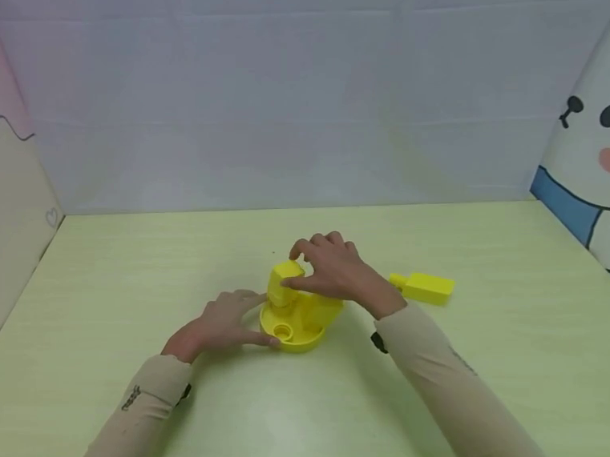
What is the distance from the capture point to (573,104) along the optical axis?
0.764 m

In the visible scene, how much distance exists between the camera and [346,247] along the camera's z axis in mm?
549

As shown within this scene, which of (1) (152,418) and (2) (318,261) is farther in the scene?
(2) (318,261)

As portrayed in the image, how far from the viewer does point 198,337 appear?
48.0cm

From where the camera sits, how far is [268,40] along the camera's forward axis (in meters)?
0.598

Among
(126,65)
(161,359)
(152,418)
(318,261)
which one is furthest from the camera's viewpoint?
(126,65)

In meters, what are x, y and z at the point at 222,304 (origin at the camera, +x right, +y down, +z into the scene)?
(-0.119, 0.122, 0.548)

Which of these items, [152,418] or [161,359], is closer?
[152,418]

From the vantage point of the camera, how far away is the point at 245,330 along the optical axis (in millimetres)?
530

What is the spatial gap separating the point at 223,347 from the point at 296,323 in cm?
14.2

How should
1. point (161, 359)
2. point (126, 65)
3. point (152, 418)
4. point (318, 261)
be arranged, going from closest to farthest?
point (152, 418) < point (161, 359) < point (318, 261) < point (126, 65)

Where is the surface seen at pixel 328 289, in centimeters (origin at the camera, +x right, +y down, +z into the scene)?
(2.7, 8.3, 48.7)

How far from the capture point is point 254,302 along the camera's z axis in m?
0.584

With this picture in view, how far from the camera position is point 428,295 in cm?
64.0

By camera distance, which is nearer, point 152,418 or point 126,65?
point 152,418

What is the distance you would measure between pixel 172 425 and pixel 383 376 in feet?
0.941

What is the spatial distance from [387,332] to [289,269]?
17.3 cm

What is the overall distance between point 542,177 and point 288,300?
57.9cm

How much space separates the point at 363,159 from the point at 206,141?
0.299m

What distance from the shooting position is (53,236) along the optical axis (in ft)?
2.268

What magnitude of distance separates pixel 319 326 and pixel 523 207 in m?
0.529

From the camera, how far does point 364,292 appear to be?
46.5 cm

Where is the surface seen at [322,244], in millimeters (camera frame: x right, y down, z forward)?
(22, 25, 543)
